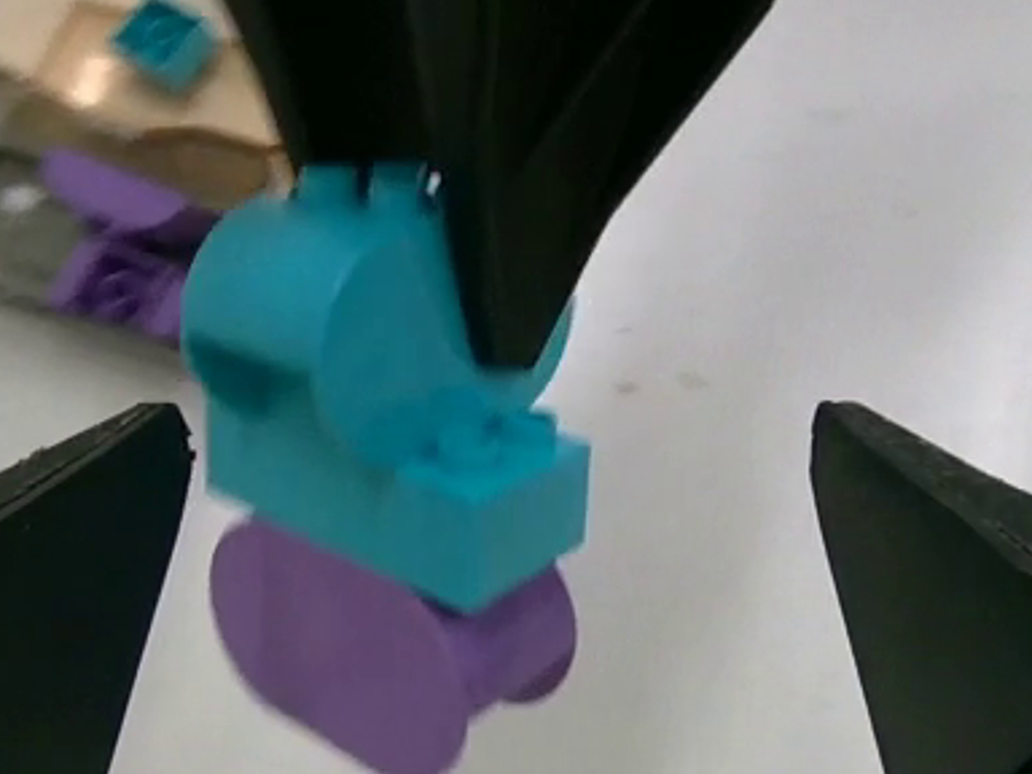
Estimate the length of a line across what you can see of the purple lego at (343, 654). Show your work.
Real size ≈ 6.4 cm
Edges: (220, 634), (551, 688)
Size in pixels = √((551 − 220)² + (688 − 634)²) = 335 px
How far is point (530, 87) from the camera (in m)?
0.155
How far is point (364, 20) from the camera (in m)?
0.180
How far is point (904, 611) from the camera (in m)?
0.114
